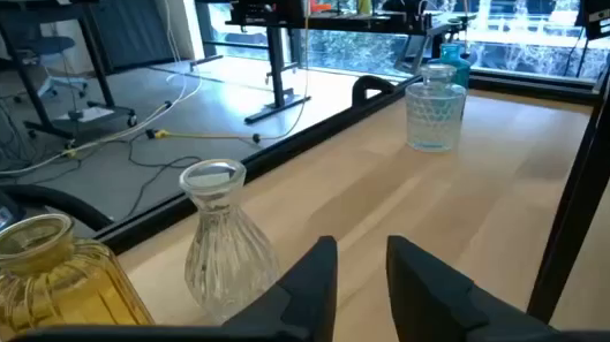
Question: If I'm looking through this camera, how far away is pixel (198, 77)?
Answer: 4.15 metres

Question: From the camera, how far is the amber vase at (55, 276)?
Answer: 0.18 metres

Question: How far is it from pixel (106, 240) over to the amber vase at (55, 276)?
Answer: 0.17 metres

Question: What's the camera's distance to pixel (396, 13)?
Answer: 2.10 metres

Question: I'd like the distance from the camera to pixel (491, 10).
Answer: 2.93 metres

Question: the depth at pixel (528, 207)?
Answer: 0.35 metres

